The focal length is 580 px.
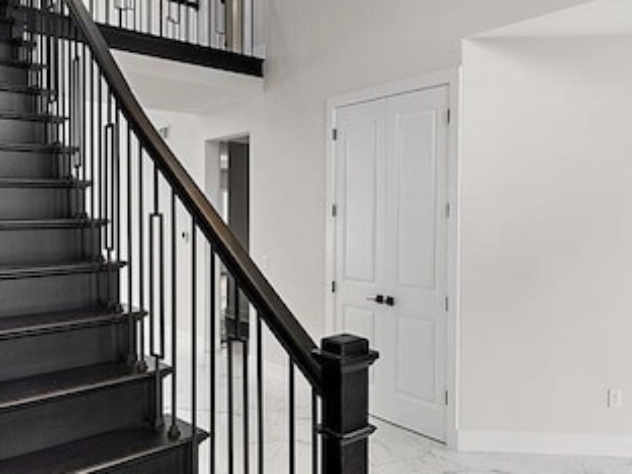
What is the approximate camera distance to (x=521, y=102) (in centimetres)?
340

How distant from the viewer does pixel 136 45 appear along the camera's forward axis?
4540 millimetres

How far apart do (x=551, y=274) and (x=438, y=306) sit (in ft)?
2.36

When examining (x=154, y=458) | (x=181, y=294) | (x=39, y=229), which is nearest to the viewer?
(x=154, y=458)

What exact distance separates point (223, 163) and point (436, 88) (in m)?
3.32

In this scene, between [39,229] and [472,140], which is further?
[472,140]

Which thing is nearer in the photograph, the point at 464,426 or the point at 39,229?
the point at 39,229

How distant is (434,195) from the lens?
3.63 metres

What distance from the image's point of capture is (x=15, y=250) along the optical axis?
2.43 meters

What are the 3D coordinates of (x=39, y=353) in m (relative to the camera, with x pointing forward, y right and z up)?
(2.12, -0.92, -0.39)

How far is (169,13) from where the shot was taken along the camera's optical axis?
6.73 metres

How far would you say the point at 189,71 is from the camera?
16.0 feet

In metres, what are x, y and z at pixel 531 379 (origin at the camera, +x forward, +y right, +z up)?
(3.42, 1.32, -0.86)

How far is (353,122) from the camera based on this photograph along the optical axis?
13.8 ft

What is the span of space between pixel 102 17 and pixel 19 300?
247 inches

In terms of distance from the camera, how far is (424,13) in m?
3.65

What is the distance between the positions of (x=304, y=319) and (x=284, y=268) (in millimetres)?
500

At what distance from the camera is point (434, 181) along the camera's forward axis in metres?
3.62

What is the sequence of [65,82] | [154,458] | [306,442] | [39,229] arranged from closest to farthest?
[154,458], [39,229], [65,82], [306,442]

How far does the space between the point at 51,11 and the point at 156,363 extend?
2.02 m

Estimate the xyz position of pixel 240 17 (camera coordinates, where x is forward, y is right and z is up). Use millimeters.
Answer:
(5673, -694, 2105)

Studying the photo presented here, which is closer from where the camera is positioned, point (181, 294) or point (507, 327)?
point (507, 327)

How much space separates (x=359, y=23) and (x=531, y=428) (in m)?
2.96
